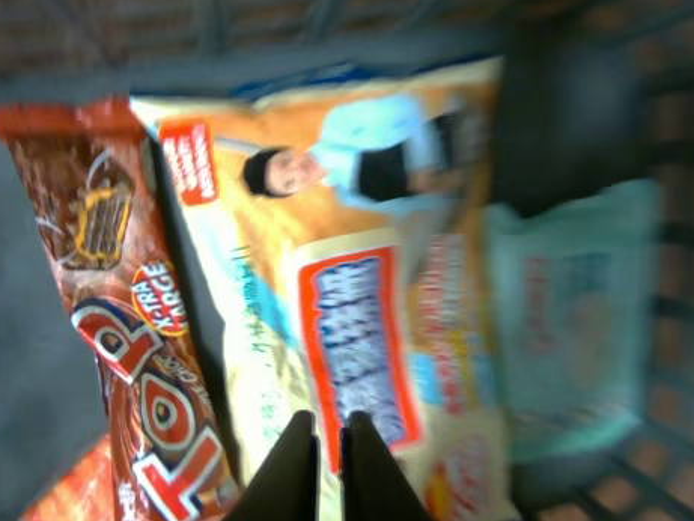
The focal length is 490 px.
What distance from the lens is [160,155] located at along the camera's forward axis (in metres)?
0.18

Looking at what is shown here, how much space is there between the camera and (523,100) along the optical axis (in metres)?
0.21

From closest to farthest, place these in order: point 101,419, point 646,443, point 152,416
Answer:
point 152,416, point 101,419, point 646,443

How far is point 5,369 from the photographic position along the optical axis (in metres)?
0.19

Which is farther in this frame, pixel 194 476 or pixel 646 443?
pixel 646 443

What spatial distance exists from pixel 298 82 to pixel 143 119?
60 millimetres

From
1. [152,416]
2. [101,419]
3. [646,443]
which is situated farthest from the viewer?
[646,443]

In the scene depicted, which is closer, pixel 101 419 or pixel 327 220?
pixel 327 220

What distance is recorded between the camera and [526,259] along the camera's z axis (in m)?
0.22

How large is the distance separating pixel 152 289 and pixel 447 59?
0.487ft

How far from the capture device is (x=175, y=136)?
17.4cm

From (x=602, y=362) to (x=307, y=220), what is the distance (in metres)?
0.15

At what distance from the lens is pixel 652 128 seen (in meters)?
0.21

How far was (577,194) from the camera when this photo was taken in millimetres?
221

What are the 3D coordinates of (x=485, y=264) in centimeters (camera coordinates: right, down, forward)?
(6.0, 0.2, 21.5)

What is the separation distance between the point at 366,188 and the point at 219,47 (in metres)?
0.07

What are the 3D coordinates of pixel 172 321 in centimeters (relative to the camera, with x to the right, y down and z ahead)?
(-6.7, 2.4, 18.5)

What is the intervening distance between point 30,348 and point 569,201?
0.24 metres

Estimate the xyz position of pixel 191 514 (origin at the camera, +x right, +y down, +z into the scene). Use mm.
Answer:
(-56, 92, 173)

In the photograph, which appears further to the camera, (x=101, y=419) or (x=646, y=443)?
(x=646, y=443)

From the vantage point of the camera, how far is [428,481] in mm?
213

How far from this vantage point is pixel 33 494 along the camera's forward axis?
0.671 feet

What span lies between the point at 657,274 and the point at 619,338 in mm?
33
